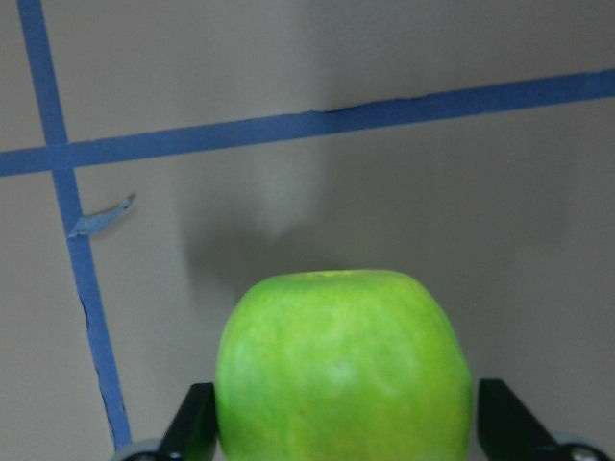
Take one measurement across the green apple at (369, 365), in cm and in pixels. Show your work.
Actual span ≈ 8.3 cm
Opposite edges: (217, 365), (466, 365)
Apparent span = 466 − 217 = 249 px
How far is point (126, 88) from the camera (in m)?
0.17
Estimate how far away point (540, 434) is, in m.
0.11
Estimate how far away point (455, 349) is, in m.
0.15
